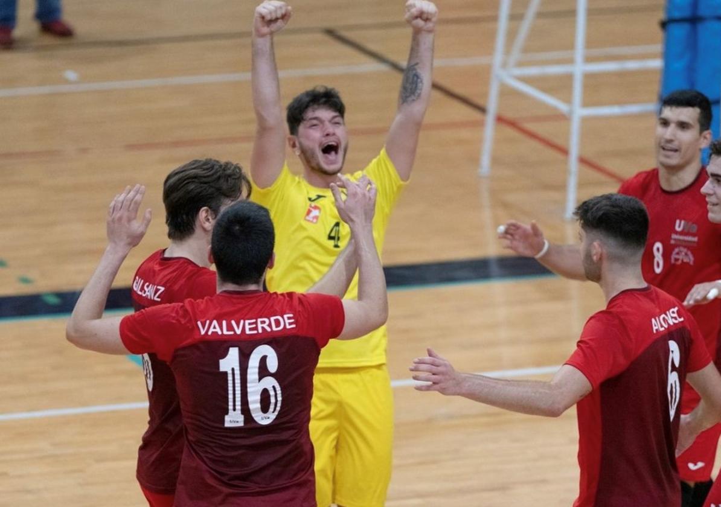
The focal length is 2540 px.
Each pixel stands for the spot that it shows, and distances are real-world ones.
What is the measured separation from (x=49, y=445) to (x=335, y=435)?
366 cm

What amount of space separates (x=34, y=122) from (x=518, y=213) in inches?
263

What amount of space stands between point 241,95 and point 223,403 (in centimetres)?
1945

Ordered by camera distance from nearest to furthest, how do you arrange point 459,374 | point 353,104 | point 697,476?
point 459,374, point 697,476, point 353,104

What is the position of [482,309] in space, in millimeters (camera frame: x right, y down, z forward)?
(812, 371, 16891)

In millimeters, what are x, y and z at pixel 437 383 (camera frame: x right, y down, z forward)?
(227, 384, 7504)

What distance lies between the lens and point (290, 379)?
299 inches

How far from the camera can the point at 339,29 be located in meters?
32.8

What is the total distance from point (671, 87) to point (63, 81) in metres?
12.7

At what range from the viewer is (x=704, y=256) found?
1059 centimetres

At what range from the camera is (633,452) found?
7.89 meters

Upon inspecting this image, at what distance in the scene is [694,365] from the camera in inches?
323

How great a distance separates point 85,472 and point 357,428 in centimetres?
312

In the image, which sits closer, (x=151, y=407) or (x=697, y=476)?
(x=151, y=407)

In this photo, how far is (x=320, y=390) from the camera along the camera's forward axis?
394 inches

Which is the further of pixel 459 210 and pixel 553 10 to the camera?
pixel 553 10

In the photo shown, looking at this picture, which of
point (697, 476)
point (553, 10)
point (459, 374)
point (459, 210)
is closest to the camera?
point (459, 374)

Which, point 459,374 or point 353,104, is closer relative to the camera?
point 459,374

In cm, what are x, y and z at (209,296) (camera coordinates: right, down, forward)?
(-48, 14, 816)

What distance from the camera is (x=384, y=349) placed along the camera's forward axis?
1037 centimetres

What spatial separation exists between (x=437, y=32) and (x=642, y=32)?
8.52 feet

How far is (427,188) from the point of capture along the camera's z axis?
2162 centimetres

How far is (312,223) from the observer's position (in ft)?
33.8
